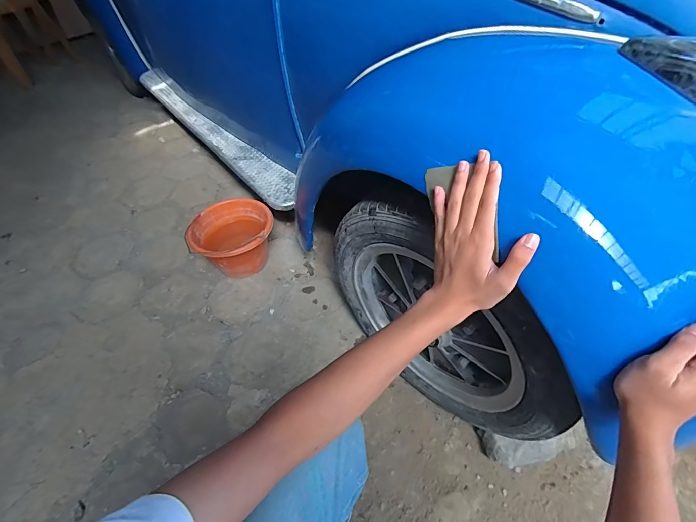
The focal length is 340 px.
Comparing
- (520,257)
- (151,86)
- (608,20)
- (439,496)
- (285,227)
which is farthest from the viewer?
(151,86)

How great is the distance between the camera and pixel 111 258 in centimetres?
117.6

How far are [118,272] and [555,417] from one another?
1.243 metres

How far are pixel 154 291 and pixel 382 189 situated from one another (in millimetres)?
762

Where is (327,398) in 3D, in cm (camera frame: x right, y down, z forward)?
(-2.2, 14.9, 37.3)

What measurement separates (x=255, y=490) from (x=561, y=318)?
0.377 metres

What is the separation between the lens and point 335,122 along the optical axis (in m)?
0.631

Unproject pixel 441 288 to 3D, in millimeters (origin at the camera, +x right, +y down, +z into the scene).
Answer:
(111, 33, 410)

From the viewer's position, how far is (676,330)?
1.147 ft

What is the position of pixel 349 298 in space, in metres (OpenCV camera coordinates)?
(0.003, 0.096, 0.881)

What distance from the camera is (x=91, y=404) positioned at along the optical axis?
0.840 meters

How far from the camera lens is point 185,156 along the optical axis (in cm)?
152.6

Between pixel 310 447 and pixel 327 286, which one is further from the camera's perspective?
pixel 327 286

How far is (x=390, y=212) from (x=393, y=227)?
0.026 m

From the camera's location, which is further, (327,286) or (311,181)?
(327,286)

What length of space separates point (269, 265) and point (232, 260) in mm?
152

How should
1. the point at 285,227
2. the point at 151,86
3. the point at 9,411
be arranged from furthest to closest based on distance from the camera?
the point at 151,86, the point at 285,227, the point at 9,411

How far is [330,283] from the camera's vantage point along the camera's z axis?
106.9cm

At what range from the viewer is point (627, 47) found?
41.0cm

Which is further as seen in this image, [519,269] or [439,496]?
[439,496]

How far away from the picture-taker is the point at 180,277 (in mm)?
1098

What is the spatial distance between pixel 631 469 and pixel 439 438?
1.755 ft

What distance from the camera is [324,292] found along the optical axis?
1045 mm
